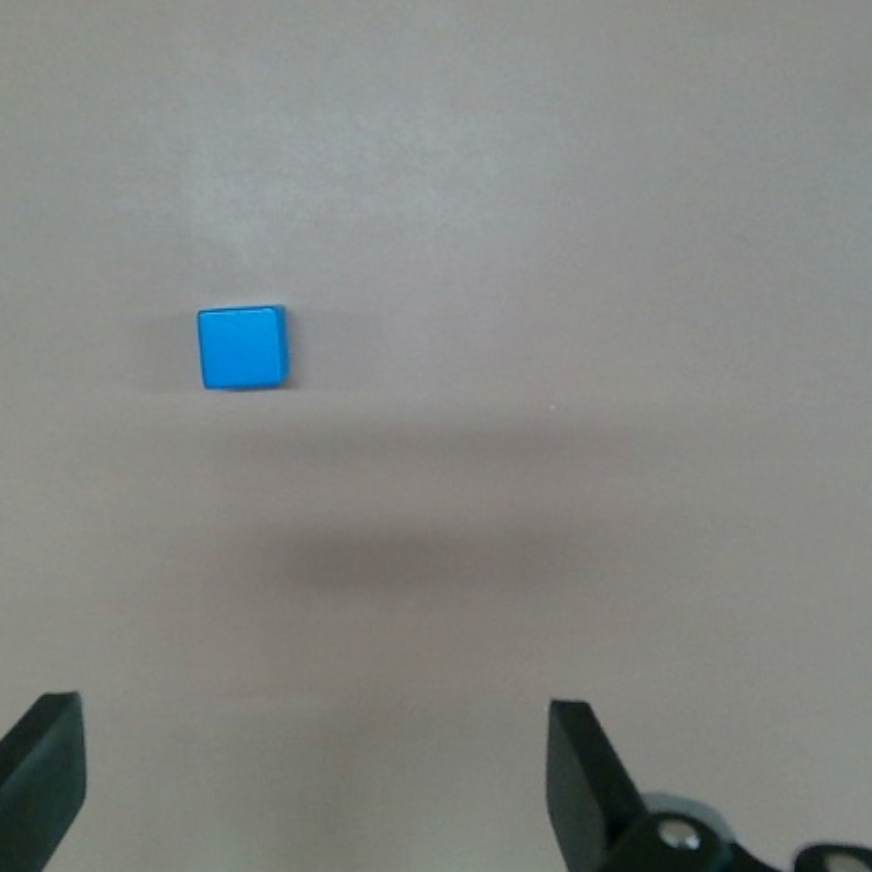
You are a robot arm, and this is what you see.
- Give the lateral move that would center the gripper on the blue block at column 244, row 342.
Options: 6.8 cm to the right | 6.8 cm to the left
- 6.8 cm to the left
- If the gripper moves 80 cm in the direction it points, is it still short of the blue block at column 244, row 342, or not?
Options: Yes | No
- No
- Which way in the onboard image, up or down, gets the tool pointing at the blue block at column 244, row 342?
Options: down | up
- up
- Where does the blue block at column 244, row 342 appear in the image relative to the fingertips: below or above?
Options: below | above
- above
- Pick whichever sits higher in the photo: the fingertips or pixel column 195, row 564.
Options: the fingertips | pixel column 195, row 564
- pixel column 195, row 564
